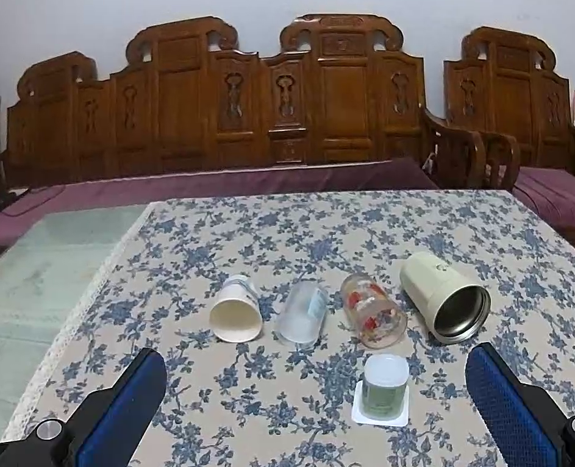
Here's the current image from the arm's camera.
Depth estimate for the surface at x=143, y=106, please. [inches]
61.3 in.
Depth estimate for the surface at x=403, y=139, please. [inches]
60.2 in.
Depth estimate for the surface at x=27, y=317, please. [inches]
21.8 in.
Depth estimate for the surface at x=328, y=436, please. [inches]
13.9 in.
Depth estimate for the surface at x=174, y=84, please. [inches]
60.1 in.
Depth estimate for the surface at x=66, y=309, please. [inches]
22.6 in.
